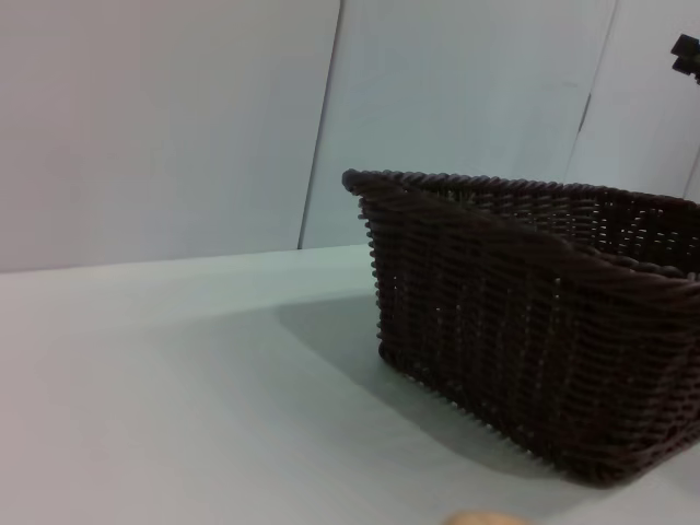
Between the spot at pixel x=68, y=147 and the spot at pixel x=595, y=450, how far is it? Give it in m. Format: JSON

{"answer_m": 0.343}

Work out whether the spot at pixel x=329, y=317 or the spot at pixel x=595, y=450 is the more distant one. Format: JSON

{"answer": "spot at pixel x=329, y=317"}

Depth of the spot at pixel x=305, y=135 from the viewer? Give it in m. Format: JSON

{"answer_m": 0.526}

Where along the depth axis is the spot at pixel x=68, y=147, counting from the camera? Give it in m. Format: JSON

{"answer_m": 0.414}

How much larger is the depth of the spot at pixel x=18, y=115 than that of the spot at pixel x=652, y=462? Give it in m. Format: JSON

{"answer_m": 0.051}

